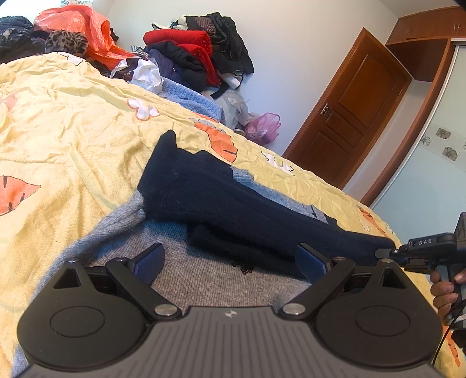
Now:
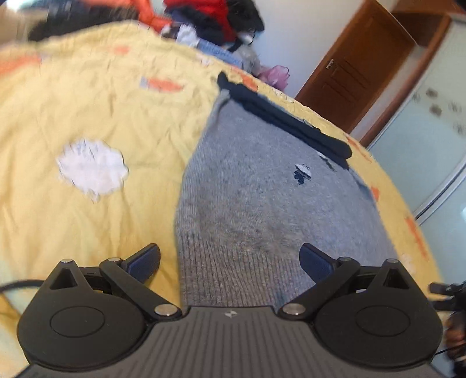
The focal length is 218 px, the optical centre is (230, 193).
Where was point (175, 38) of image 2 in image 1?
[130, 77]
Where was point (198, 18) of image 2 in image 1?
[177, 57]
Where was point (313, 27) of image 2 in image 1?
[306, 68]
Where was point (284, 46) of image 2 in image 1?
[274, 91]
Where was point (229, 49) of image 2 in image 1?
[212, 95]
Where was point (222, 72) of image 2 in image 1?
[160, 134]
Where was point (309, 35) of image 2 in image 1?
[301, 78]
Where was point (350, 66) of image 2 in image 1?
[346, 111]
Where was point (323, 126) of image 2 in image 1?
[334, 207]
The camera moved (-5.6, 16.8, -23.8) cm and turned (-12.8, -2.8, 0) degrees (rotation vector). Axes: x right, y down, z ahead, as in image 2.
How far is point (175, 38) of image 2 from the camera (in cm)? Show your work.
In image 1: (130, 77)
Lens distortion: too large to triangulate
Estimated depth: about 71.1 cm
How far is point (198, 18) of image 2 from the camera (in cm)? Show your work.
In image 1: (177, 57)
Lens distortion: too large to triangulate
Estimated depth: about 123.5 cm
